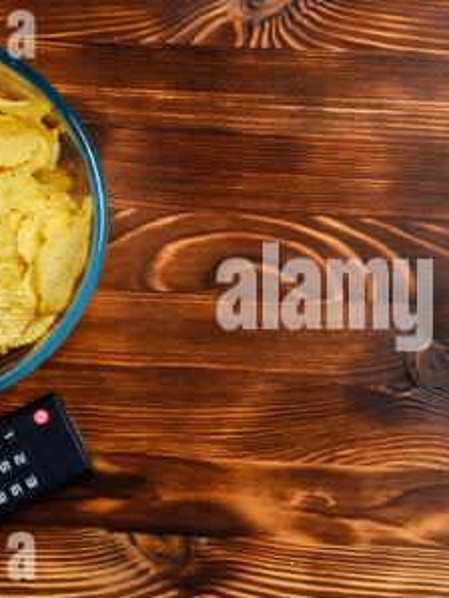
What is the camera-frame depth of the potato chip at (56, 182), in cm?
82.6
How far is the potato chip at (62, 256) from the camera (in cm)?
79.3
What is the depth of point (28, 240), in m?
0.790
